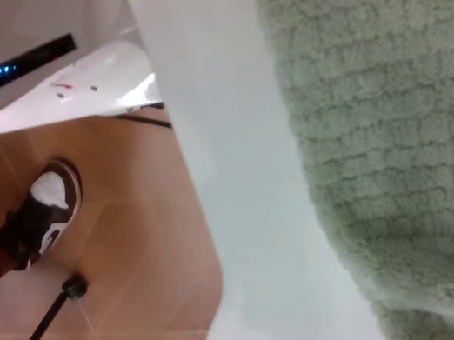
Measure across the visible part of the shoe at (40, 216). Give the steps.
Physical size ≈ 23.2 cm
Edge pixels: (11, 255), (76, 171)
Size in the image = √((76 - 11)² + (255 - 171)²) = 106 px
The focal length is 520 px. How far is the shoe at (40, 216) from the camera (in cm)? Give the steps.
Depth = focal length · physical size / size in the image = 520 · 23.2 / 106 = 113.8 cm
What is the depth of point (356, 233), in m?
0.179
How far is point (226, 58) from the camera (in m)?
0.162
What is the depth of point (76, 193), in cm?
113.0
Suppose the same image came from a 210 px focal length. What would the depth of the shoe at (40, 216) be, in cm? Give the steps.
Depth = focal length · physical size / size in the image = 210 · 23.2 / 106 = 46.0 cm
